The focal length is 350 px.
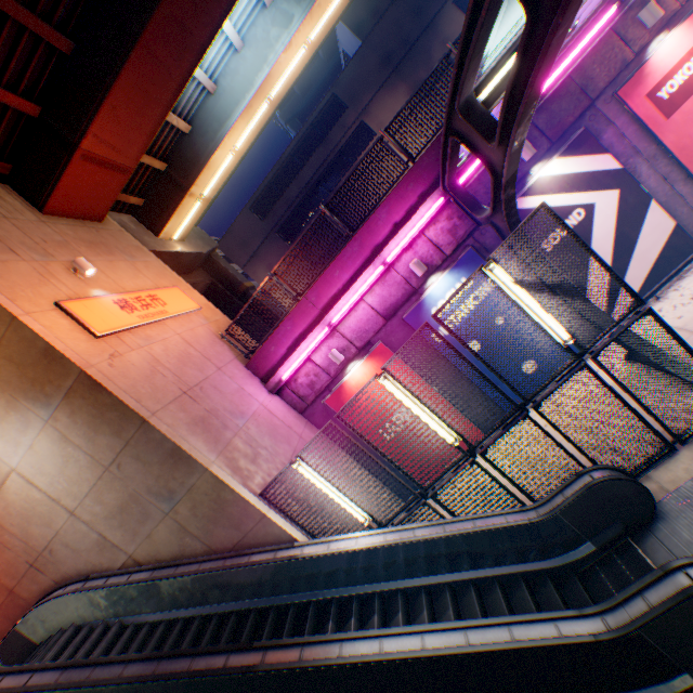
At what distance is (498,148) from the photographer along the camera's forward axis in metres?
5.03

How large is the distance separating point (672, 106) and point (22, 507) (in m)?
17.3

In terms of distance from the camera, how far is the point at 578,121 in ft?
27.9

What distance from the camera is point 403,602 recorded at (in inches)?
244

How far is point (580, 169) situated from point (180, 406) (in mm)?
11107

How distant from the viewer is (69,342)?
6.80m

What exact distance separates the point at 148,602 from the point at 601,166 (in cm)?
1431

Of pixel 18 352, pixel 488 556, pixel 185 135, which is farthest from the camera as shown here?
pixel 185 135

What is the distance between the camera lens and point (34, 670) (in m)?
5.51

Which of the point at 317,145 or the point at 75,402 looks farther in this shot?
the point at 317,145

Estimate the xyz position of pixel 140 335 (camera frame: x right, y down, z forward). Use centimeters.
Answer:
(-504, -28, 847)

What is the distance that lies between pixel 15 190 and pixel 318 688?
13.2 m

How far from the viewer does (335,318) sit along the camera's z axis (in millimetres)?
9891

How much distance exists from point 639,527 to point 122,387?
964cm

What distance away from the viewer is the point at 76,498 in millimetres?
7312

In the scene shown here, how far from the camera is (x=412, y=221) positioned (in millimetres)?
9203

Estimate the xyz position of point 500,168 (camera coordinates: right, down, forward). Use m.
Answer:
(2.43, -2.81, 5.46)

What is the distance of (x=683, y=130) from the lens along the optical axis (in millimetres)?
8242

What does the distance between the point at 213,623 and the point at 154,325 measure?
22.7 feet

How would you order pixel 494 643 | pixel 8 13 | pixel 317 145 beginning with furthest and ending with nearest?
pixel 317 145 → pixel 8 13 → pixel 494 643

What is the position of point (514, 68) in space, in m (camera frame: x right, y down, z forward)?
(1.66, -2.73, 3.41)

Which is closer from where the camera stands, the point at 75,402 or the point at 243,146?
the point at 75,402
